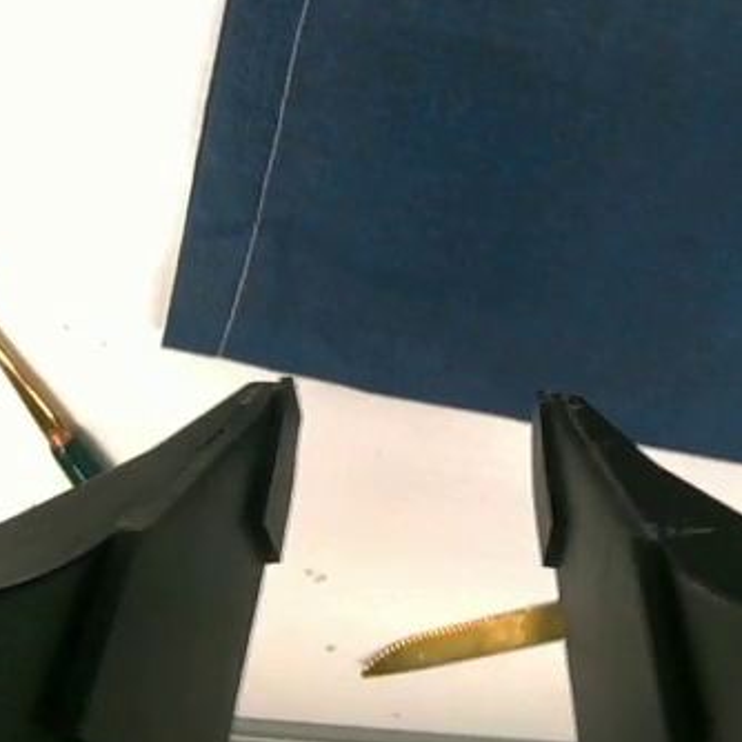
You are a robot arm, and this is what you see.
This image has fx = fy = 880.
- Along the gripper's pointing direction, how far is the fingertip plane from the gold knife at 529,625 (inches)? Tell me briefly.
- Still 1.8 inches.
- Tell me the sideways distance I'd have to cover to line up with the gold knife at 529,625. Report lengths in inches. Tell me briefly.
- Something like 1.6 inches right.
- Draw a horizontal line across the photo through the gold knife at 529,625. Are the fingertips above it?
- Yes.
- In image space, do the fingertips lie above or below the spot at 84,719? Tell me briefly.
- The fingertips appear above the spot at 84,719 in the picture.
